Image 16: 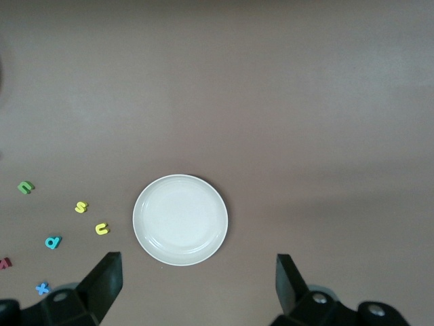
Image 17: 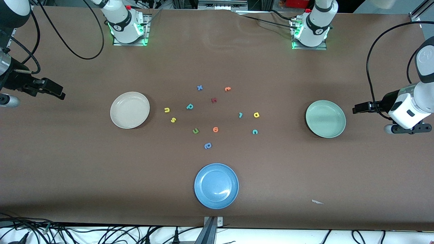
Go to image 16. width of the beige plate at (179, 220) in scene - 0.20 m
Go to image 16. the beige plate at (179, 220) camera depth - 0.56 m
